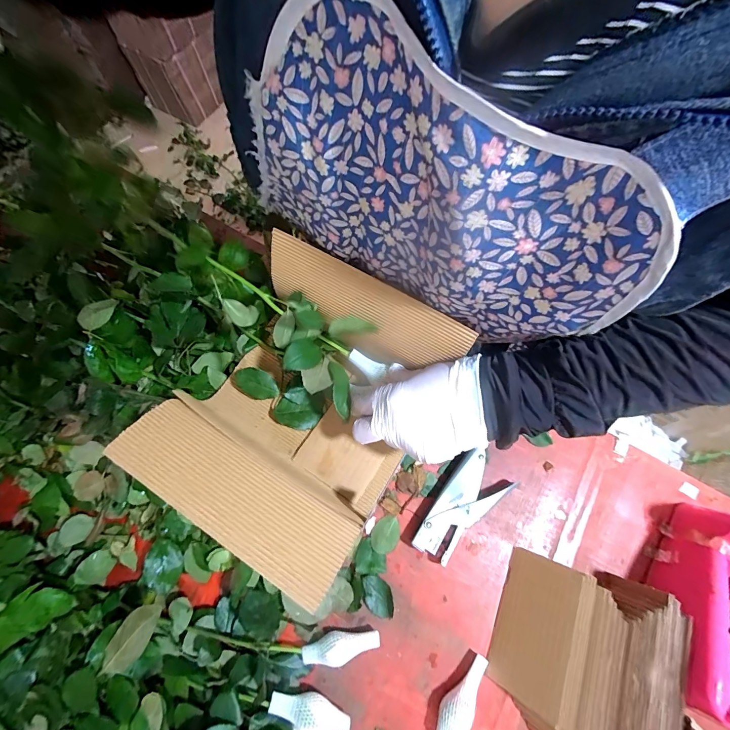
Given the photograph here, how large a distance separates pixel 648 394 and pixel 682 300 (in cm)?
7.7

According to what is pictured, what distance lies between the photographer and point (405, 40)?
16.0 cm

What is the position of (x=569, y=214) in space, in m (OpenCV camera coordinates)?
(0.103, -0.076, 0.178)

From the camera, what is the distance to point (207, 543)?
0.440m

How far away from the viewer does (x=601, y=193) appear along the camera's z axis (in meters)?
0.165

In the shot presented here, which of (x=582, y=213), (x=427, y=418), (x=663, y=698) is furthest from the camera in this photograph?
(x=663, y=698)

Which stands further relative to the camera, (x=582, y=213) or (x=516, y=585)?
(x=516, y=585)

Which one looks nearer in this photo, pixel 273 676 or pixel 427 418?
pixel 427 418

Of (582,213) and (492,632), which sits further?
(492,632)

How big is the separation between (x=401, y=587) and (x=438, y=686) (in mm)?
103

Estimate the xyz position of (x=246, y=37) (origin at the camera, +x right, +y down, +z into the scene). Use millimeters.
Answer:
(-67, -185, 198)

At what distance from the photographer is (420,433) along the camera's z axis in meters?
0.289

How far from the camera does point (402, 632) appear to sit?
16.31 inches

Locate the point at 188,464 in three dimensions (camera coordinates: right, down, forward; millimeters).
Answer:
(-147, 83, 292)

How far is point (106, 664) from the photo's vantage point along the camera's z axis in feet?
1.129

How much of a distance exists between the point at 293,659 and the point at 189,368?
354mm

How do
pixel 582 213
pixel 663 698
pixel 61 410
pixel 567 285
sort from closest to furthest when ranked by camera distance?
pixel 582 213 < pixel 567 285 < pixel 663 698 < pixel 61 410

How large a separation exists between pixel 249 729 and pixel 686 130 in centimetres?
56.8

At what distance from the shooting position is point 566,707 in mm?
341

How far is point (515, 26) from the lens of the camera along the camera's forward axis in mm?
137

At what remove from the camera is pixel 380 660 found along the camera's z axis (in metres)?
0.406

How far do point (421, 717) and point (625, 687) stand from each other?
0.210 metres

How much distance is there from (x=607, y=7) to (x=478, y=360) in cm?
19.8
